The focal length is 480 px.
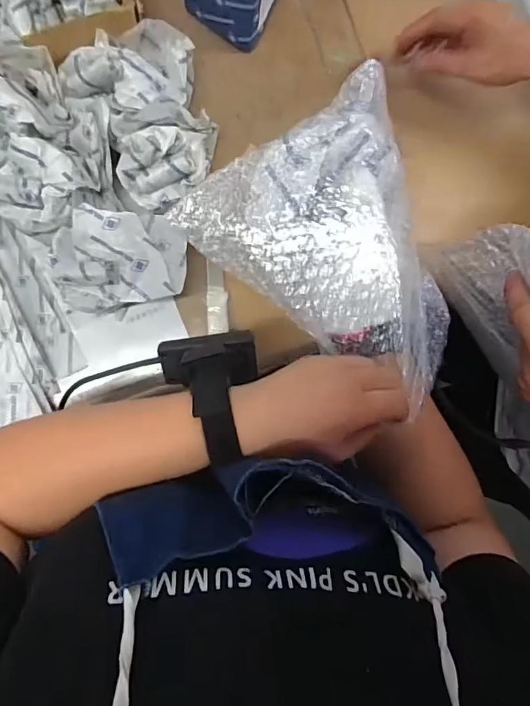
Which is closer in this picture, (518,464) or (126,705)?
(126,705)

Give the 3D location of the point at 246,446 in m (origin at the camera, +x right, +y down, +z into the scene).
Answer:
(-0.012, 0.059, 0.302)

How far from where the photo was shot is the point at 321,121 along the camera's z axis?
34.8cm

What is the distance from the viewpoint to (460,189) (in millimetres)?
620

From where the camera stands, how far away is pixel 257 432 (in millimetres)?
304

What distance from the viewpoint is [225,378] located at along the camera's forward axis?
0.32 metres

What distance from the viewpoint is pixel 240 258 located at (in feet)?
1.13

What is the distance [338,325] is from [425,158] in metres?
0.39

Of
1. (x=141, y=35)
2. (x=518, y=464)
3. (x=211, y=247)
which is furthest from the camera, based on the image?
(x=518, y=464)

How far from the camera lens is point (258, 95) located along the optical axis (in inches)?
21.93

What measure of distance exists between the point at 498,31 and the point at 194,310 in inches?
16.15

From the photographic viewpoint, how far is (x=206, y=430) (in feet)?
0.98

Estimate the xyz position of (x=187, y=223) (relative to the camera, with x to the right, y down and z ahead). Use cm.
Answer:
(-5.6, -9.4, 34.5)

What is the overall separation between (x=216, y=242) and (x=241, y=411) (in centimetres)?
12.7

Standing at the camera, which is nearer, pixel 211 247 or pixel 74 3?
pixel 211 247

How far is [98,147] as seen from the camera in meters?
0.47

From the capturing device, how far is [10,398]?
0.49 m

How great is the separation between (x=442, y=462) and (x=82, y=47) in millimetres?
515

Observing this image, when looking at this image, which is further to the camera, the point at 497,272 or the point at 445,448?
the point at 497,272

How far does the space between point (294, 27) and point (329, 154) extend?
1.127 feet

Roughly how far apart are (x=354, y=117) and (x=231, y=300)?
24.9 centimetres

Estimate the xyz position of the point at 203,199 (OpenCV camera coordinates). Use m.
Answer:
(-0.044, -0.110, 0.341)

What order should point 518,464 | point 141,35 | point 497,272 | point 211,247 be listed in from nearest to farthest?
point 211,247, point 497,272, point 141,35, point 518,464
